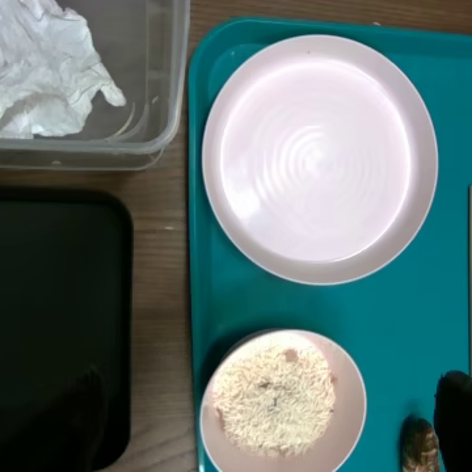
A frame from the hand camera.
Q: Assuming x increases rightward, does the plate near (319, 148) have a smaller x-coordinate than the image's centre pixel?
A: no
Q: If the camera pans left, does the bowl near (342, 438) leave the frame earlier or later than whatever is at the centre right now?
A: earlier
